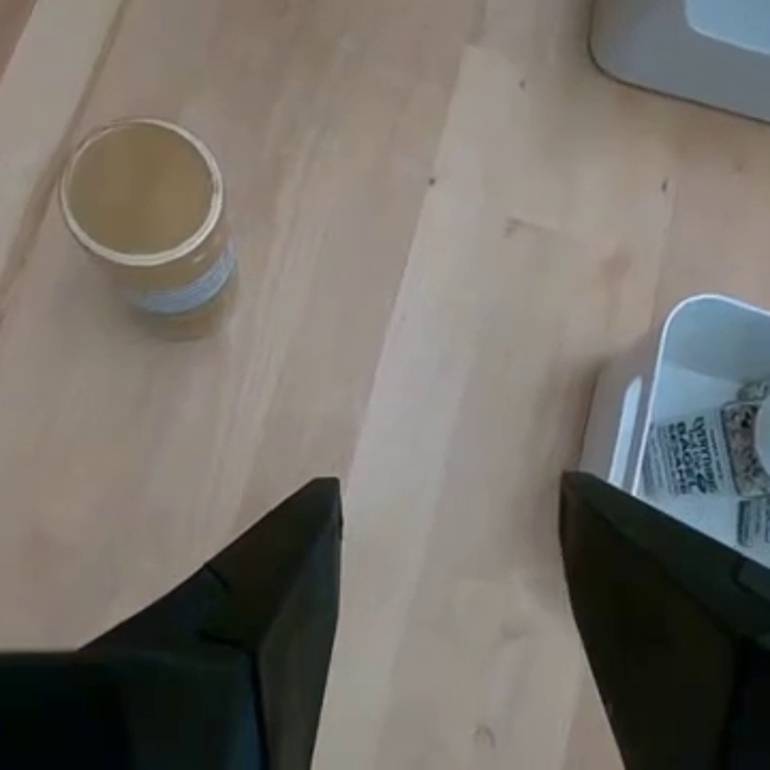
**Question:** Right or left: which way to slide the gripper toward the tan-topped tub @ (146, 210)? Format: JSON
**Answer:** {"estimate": "left"}

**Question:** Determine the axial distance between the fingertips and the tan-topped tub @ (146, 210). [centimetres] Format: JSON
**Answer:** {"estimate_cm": 16.2}

